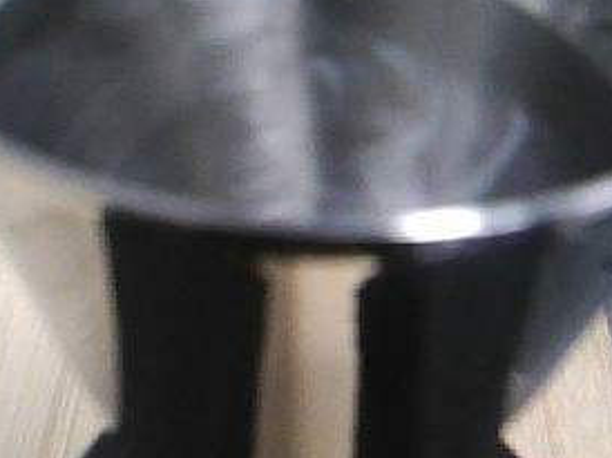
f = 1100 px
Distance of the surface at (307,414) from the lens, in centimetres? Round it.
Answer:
5 centimetres.
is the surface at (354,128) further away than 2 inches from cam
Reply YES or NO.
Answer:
YES.
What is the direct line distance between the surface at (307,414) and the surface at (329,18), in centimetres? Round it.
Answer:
4 centimetres.
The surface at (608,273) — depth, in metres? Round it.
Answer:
0.05 metres.
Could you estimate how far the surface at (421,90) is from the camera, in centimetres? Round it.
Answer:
9 centimetres.
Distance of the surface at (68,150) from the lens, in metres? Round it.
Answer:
0.07 metres.
